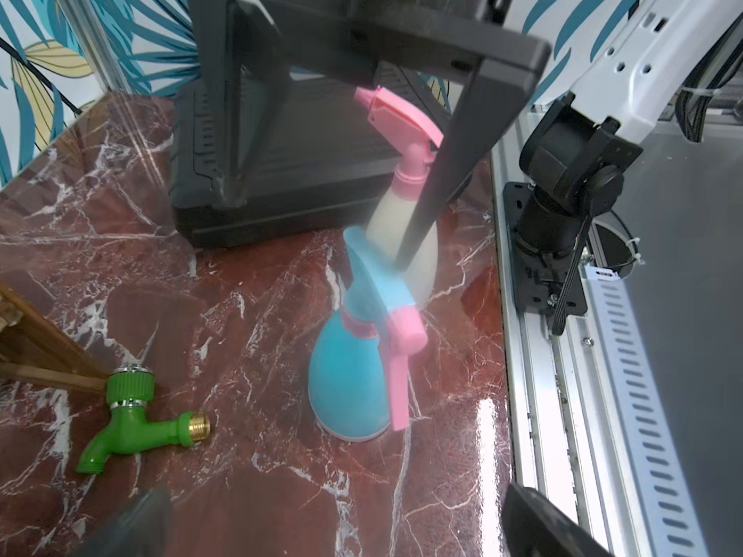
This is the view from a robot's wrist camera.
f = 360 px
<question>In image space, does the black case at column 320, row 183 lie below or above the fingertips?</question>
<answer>Above.</answer>
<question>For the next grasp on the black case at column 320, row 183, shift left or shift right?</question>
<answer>Left.</answer>
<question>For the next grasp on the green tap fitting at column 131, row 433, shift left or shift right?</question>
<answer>Left.</answer>
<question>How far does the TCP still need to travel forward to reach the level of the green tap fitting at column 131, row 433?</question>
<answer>~6.4 inches.</answer>
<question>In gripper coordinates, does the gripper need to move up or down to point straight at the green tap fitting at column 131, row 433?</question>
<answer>Down.</answer>
